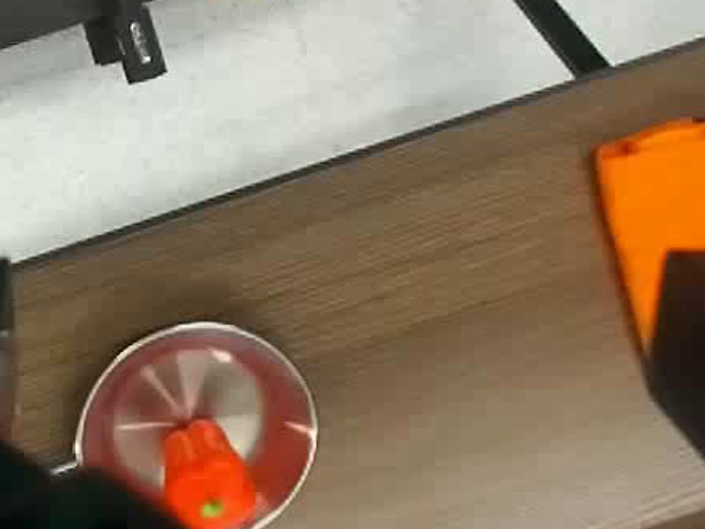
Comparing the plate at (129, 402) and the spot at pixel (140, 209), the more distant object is the spot at pixel (140, 209).
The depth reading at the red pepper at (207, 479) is 67 cm.
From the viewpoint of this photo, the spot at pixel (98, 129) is 135 cm away.
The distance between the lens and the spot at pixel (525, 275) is 75 cm.
